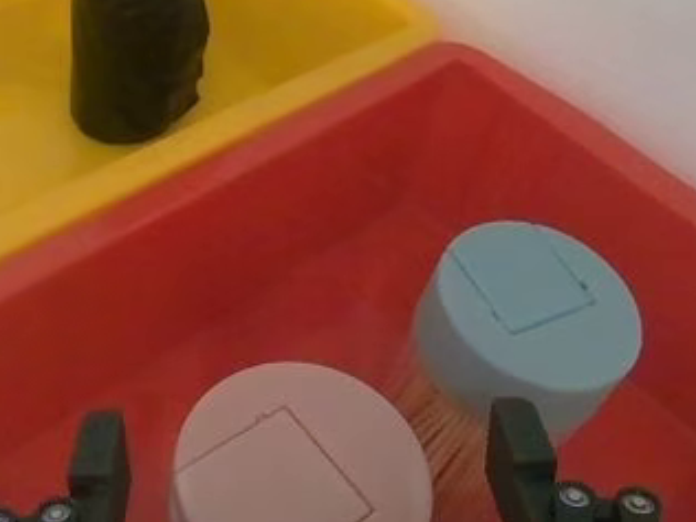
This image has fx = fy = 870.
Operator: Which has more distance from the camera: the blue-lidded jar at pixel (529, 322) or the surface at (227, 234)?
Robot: The surface at (227, 234).
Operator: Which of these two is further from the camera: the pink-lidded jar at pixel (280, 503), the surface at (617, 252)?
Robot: The surface at (617, 252).
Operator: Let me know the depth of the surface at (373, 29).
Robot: Roughly 320 mm.
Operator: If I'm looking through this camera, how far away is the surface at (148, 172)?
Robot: Roughly 222 mm.
